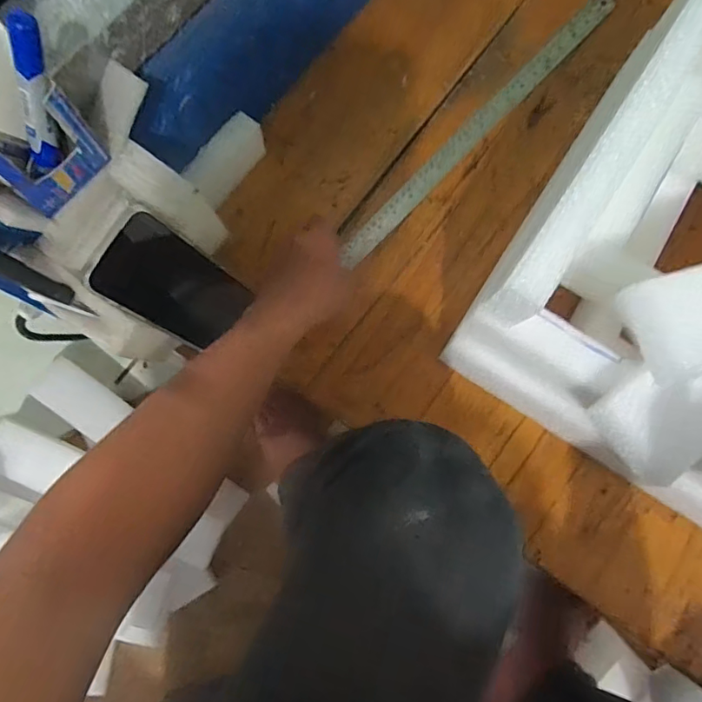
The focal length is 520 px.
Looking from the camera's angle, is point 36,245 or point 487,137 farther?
point 487,137

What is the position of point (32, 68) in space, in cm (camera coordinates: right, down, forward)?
(-18.8, -16.7, 31.0)

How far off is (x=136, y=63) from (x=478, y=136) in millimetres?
380

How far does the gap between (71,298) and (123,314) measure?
46 millimetres

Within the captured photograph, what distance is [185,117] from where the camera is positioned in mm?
505

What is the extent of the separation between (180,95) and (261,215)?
15.6cm

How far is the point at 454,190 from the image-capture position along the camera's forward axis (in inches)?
24.05

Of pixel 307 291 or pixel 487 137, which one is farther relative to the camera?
pixel 487 137

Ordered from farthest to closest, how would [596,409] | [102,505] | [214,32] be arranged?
[214,32]
[596,409]
[102,505]

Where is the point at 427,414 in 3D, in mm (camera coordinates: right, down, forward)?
(83, 69, 563)

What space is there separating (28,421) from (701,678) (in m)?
1.008

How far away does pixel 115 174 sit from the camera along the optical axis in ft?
1.380

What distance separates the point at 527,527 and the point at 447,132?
0.456 metres

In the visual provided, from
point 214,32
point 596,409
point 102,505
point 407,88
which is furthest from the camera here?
point 407,88

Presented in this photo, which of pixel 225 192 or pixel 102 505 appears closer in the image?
pixel 102 505

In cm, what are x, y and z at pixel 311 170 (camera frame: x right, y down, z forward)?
(-4.6, -21.2, 61.3)

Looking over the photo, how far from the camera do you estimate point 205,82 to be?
49.7cm

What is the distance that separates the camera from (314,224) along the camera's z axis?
0.485m

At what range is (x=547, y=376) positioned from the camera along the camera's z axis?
0.451 metres

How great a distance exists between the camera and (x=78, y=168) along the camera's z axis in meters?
0.384

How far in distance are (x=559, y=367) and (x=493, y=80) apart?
0.395 m

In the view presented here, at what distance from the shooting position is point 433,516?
0.282m

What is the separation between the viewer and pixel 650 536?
1.763 ft
